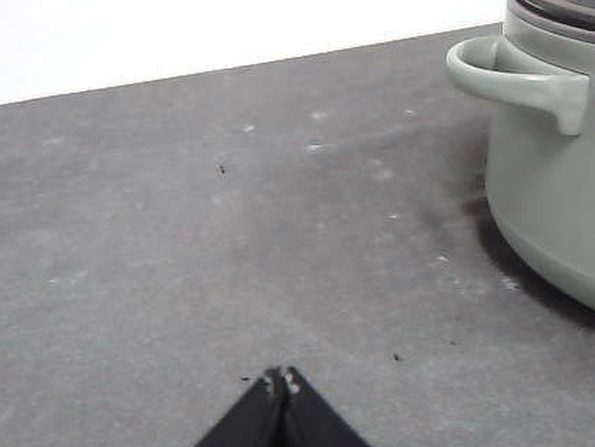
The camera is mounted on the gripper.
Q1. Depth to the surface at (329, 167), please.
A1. Roughly 49.9 cm

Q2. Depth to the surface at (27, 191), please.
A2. Roughly 52.2 cm

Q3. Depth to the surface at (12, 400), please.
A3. Roughly 31.3 cm

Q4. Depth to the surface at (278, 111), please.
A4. Roughly 61.1 cm

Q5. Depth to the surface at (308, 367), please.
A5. Roughly 31.2 cm

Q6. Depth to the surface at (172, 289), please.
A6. Roughly 38.1 cm

